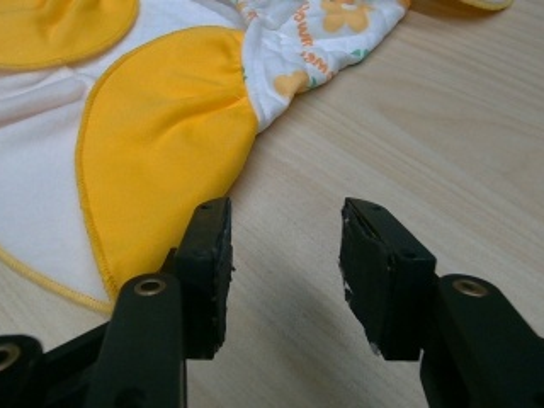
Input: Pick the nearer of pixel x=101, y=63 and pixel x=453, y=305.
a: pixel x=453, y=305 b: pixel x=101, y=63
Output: a
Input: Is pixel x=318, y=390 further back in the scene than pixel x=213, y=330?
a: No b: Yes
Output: b
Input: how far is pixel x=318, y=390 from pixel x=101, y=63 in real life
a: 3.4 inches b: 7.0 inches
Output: b
